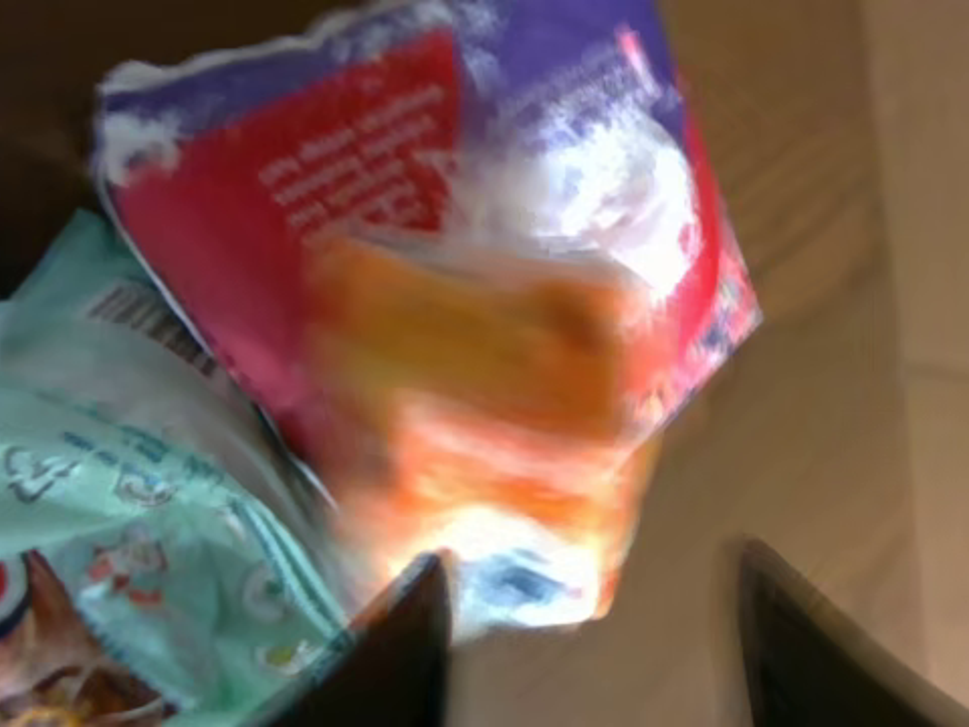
The distance separating the teal packet from the fingertips is 7.7cm.
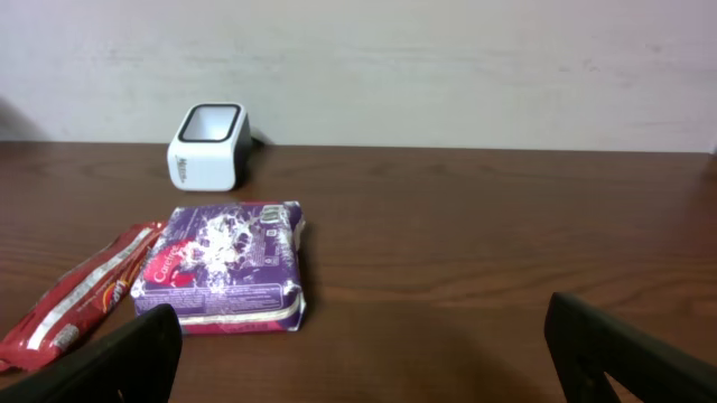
The distance separating the red snack bar from the fingertips is 30.5cm.
